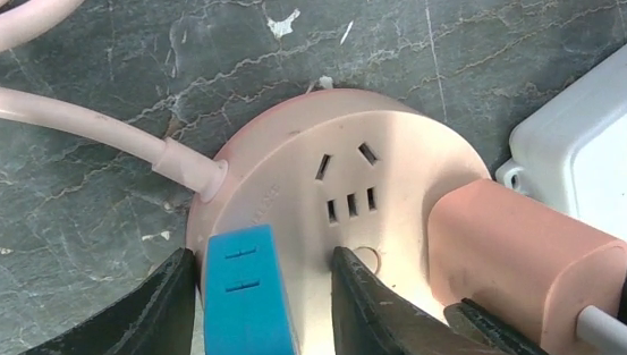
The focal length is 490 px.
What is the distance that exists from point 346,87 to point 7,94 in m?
0.102

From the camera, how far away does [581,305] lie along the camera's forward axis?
123 mm

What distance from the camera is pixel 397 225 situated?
0.502ft

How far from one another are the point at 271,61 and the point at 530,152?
111 millimetres

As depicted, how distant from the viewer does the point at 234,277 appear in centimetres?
10.7

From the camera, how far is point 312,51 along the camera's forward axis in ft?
0.519

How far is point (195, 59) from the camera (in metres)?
0.142

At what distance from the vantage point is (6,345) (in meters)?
0.143

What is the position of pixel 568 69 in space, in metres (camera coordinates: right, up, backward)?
(0.104, 0.044, -0.214)

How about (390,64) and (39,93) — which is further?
(390,64)

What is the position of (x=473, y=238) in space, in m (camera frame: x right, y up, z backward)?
(0.043, -0.017, -0.137)

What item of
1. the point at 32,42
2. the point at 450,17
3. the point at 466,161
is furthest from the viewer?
the point at 450,17

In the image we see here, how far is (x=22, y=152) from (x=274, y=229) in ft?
0.239

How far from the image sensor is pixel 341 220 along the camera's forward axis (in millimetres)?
145

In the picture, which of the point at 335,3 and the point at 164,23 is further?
the point at 335,3

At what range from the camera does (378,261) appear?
0.156 meters

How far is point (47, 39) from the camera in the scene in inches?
4.80

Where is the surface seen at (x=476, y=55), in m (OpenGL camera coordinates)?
(0.059, 0.045, -0.189)

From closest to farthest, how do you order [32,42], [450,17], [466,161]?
[32,42], [466,161], [450,17]

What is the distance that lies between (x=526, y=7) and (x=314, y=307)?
0.136 meters

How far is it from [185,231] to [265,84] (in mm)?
55

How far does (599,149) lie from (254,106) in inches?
5.08

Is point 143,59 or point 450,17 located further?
point 450,17
